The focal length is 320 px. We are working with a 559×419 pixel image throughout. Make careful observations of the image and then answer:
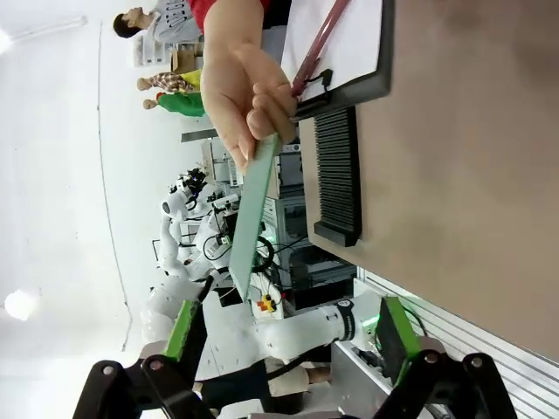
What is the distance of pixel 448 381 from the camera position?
0.274 ft

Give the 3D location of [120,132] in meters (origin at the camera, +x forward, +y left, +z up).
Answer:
(4.456, 2.565, 1.352)

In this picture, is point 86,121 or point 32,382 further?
point 86,121

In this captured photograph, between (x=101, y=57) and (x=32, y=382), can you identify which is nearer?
(x=32, y=382)

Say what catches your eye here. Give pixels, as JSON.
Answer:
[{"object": "PCB", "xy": [252, 210]}]

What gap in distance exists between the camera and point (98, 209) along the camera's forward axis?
448.7cm

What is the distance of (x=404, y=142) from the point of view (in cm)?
55.7

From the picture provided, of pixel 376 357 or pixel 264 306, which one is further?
pixel 264 306

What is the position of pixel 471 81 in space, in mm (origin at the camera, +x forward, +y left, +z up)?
(382, -286, 204)

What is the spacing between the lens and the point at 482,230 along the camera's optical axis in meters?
0.41

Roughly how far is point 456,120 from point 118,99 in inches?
203.59

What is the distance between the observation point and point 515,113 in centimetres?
32.2

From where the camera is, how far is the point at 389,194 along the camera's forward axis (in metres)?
0.63

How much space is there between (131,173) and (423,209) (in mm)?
4948

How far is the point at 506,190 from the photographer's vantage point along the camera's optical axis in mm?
362

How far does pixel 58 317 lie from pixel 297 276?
4732mm

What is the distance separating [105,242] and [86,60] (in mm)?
3048

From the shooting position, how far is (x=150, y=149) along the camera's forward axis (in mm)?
4715
